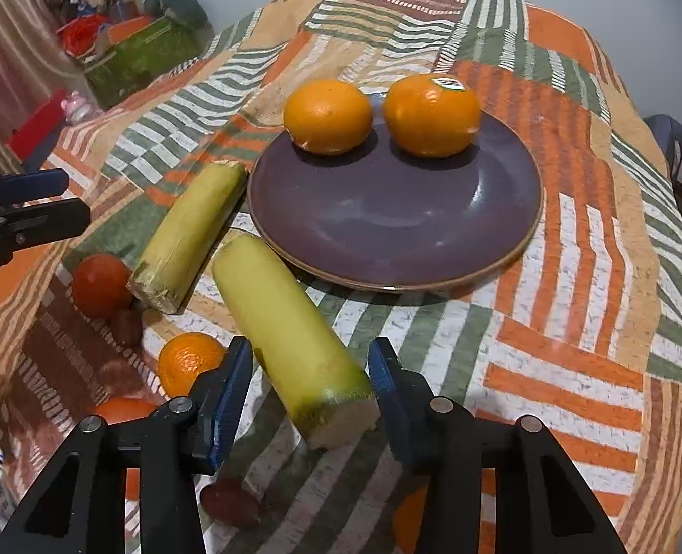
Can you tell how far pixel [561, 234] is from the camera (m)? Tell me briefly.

About 0.154 m from the camera.

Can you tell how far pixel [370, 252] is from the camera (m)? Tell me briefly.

About 0.165 m from the camera.

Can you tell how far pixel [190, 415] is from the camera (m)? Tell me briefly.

About 0.069 m from the camera.

